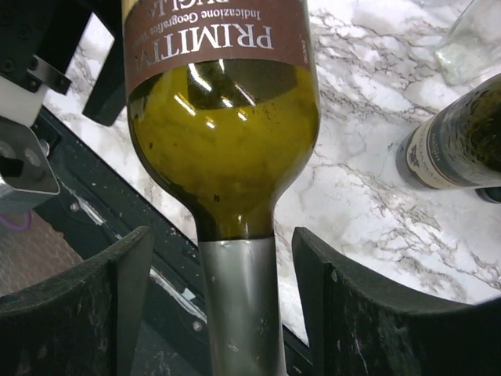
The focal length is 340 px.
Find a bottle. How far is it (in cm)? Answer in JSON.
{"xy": [491, 144], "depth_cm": 20.4}
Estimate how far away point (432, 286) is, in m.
0.387
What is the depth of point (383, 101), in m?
0.403
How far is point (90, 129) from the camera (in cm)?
48.7
